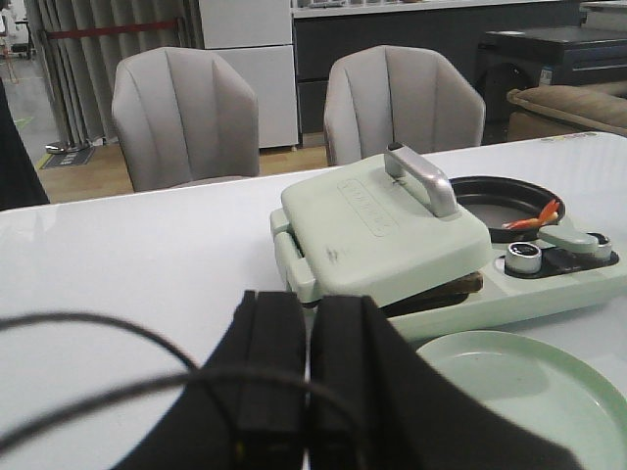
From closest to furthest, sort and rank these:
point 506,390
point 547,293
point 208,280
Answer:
point 506,390 < point 547,293 < point 208,280

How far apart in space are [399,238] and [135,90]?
137.4cm

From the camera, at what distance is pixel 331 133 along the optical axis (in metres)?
1.33

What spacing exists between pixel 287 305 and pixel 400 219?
38.6 cm

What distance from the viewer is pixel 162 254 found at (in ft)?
2.25

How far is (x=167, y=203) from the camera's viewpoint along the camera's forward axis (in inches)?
33.44

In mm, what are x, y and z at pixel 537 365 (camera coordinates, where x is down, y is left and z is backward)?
(140, -205, -445)

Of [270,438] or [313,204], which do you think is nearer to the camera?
[270,438]

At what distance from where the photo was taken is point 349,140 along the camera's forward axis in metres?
1.39

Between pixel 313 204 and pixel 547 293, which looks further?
pixel 313 204

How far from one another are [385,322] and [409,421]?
31mm

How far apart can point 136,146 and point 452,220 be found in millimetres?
1326

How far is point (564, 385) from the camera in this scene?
1.392 ft

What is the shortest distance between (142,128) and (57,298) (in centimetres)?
108.7

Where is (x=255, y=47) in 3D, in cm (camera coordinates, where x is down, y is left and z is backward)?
(-108.3, 38.6, -315.0)

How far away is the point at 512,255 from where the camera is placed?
19.18 inches

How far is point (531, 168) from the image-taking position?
0.91 meters

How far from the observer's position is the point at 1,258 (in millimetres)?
699

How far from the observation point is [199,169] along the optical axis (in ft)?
5.83

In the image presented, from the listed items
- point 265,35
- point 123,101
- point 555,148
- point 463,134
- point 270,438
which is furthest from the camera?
point 265,35

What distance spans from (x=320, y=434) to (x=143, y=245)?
0.69 metres

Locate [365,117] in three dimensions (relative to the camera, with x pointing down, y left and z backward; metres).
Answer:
(-0.284, -0.154, -1.433)
